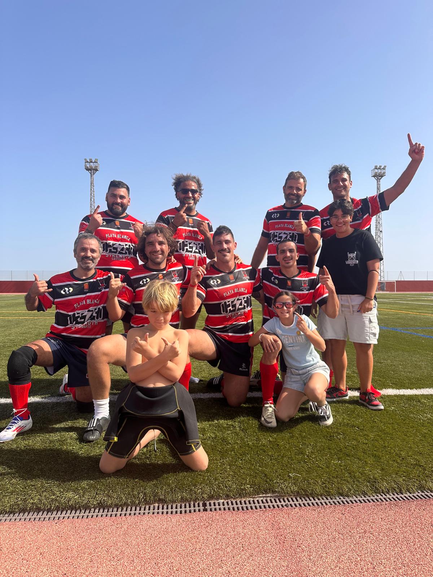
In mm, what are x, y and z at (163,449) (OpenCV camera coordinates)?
(-411, 1256, 2688)

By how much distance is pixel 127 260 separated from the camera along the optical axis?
439 centimetres

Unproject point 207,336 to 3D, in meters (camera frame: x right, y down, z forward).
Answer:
(-0.09, 0.49, 3.53)

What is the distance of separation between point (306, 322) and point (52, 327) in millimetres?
2519

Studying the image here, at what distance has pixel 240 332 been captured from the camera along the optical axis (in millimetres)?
3695

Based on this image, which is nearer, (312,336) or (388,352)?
(312,336)

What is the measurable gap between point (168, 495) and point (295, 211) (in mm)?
3329

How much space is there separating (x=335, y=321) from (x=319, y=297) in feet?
1.16

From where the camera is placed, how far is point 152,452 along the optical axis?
8.65 feet

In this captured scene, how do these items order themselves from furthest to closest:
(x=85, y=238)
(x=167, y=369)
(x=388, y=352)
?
1. (x=388, y=352)
2. (x=85, y=238)
3. (x=167, y=369)

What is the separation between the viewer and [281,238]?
169 inches

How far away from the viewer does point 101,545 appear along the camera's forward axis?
1675 mm

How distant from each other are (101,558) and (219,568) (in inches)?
21.7

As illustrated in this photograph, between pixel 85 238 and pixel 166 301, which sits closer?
pixel 166 301

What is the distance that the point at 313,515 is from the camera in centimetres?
187

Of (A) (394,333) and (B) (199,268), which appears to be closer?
(B) (199,268)

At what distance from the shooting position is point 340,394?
3.76 m

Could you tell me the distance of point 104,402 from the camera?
9.89 ft

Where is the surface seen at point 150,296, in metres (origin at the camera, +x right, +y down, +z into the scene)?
(-0.45, 0.05, 2.37)

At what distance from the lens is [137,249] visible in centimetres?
368

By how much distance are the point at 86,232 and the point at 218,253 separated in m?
1.43

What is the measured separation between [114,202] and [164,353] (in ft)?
9.24

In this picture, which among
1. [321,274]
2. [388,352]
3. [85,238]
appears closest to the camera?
[85,238]
